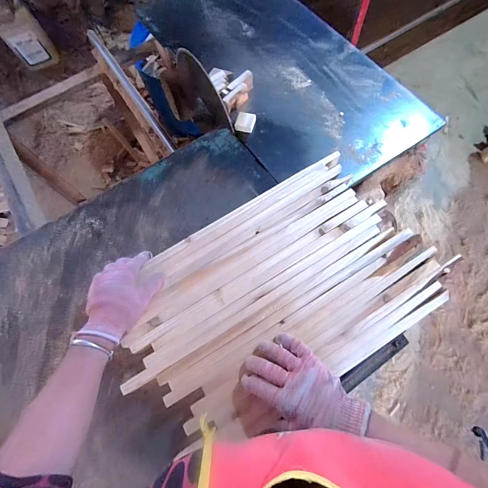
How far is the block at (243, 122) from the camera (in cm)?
64.9
